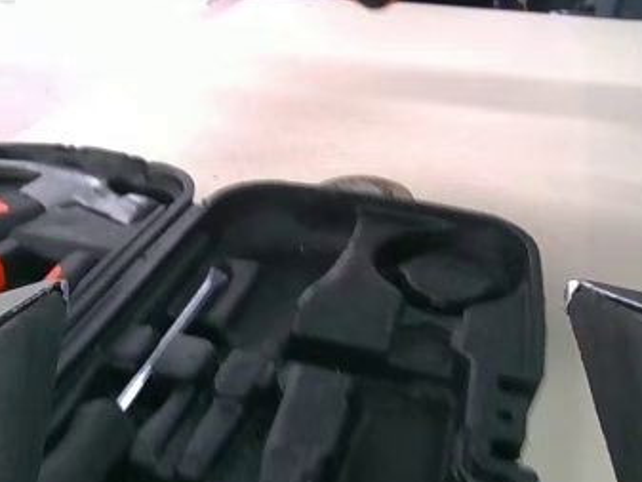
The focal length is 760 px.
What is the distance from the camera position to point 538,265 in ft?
0.940

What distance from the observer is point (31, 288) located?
3.69 inches

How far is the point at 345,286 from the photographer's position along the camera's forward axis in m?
0.277

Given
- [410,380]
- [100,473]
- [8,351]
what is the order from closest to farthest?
[8,351]
[100,473]
[410,380]

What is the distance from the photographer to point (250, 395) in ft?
0.756

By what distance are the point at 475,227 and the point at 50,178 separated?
19.7 centimetres

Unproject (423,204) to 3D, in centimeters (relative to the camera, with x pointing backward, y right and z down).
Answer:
(-32.7, 4.3, -1.5)

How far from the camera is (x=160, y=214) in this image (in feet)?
1.044

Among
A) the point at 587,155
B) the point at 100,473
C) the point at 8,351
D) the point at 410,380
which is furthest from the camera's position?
the point at 587,155

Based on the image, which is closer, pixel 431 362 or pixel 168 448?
pixel 168 448

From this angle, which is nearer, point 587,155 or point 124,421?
point 124,421

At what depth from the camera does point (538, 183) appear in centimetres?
41.7

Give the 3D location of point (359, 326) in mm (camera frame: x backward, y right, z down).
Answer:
(-264, 13, 30)

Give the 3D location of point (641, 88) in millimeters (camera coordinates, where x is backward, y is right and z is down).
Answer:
(-554, 224, -107)

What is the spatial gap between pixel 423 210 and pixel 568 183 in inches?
5.07

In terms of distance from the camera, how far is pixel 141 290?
27.1 centimetres

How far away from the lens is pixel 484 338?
9.95 inches

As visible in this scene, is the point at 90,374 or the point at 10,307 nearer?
the point at 10,307

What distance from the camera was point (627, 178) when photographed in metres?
0.426

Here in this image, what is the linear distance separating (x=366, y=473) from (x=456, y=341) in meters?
0.055

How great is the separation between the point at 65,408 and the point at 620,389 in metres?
0.174

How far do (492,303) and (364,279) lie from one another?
46 millimetres
